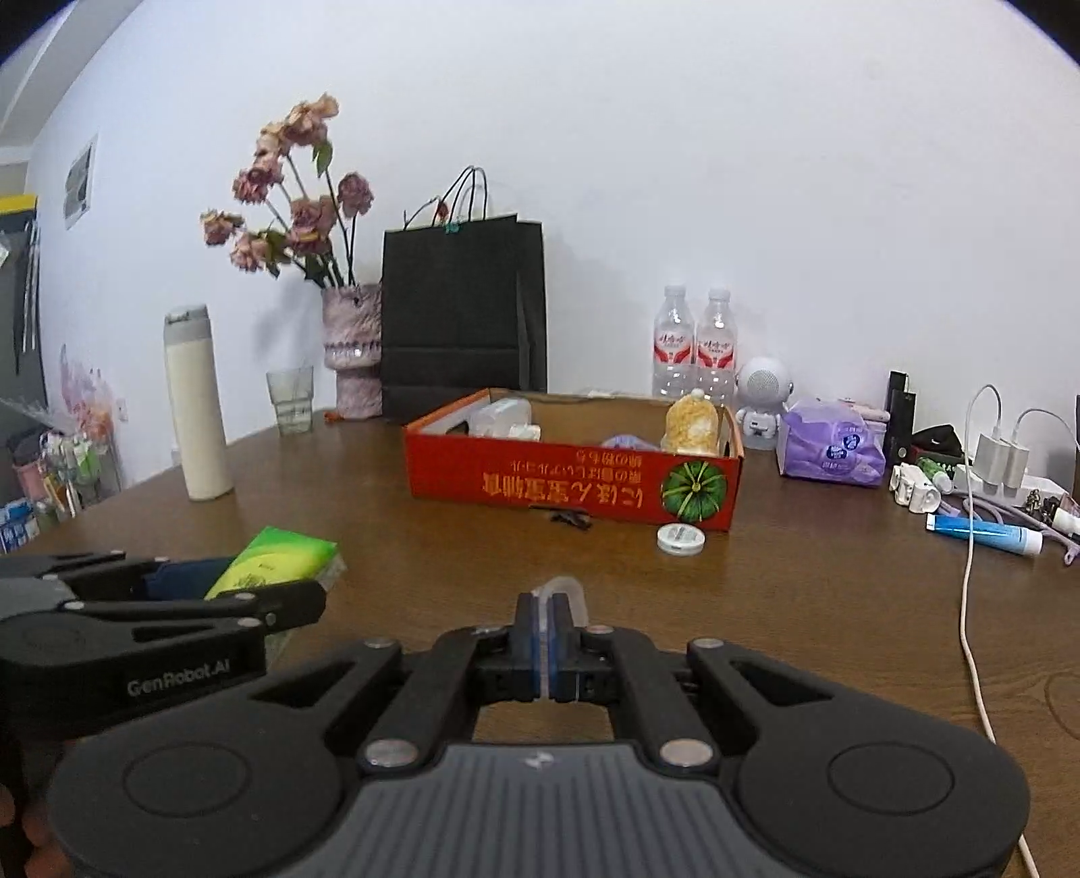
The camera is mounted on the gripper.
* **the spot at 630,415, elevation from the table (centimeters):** 5
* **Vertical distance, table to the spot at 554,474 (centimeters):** 4
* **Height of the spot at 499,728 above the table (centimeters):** 0
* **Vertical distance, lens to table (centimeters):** 20
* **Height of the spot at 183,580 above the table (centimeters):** 10
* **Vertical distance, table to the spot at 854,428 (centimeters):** 7
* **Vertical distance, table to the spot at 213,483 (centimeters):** 2
